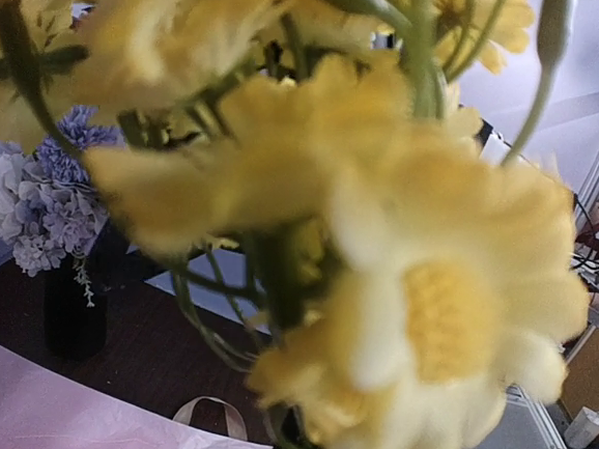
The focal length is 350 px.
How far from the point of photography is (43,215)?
211 millimetres

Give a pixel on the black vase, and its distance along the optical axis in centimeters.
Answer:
[75,312], 38.4 centimeters

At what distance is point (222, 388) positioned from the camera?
1.579 feet

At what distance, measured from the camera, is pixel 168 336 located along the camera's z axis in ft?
1.752

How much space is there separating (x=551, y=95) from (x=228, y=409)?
0.756 metres

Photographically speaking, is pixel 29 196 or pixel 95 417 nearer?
pixel 29 196

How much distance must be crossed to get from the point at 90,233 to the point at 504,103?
24.55 inches

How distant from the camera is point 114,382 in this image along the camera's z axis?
408mm

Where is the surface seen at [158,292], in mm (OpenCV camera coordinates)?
(-273, 129, 625)

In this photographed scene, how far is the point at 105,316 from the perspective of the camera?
441 mm

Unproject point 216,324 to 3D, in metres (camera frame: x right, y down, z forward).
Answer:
(-0.155, 0.182, 0.612)

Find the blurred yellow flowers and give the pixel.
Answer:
(389, 271)

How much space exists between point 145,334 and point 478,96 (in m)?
0.684

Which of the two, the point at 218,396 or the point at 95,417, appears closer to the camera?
the point at 95,417

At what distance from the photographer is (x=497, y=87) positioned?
0.504m

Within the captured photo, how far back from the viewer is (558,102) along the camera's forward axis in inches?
19.54

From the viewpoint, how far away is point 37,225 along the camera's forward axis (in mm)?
211

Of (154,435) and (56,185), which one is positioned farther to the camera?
(154,435)

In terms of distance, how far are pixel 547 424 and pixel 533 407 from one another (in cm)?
6.6
